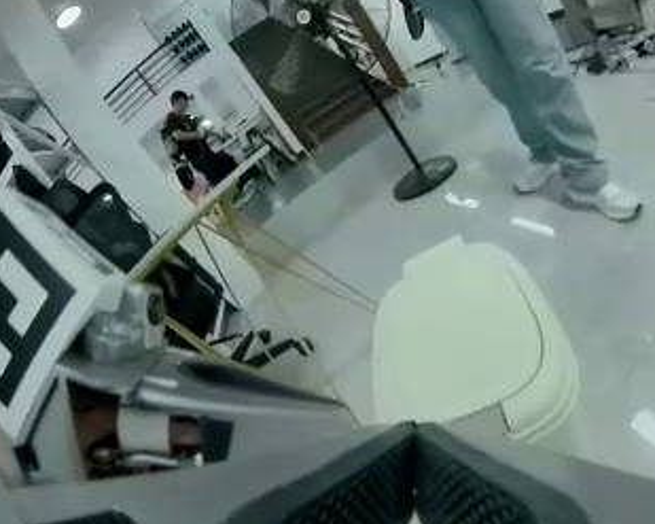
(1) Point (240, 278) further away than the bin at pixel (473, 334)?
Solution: Yep
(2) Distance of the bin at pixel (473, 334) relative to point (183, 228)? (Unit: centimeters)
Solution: 40.1 centimeters
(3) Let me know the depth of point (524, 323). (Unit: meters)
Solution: 0.266 meters
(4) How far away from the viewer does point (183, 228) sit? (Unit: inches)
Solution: 17.8 inches
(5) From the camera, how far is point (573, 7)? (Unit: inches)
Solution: 66.0 inches
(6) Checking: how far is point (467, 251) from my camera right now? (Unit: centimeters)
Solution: 41.0 centimeters
